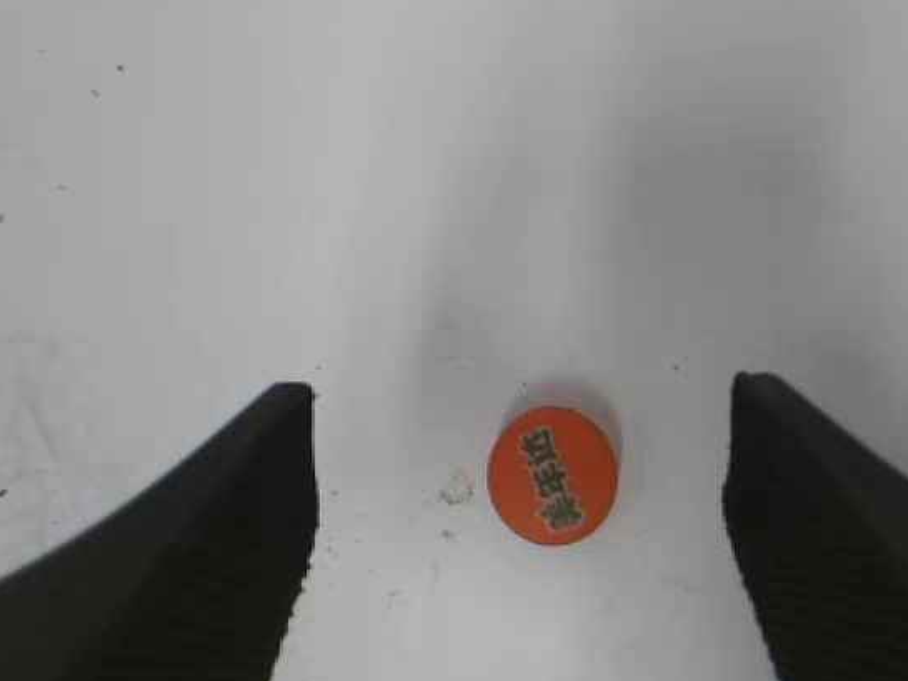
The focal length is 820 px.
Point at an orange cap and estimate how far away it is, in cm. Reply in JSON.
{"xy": [552, 470], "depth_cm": 16.9}
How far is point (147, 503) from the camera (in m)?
0.085
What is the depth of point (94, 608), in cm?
6.7
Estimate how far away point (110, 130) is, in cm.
20.1
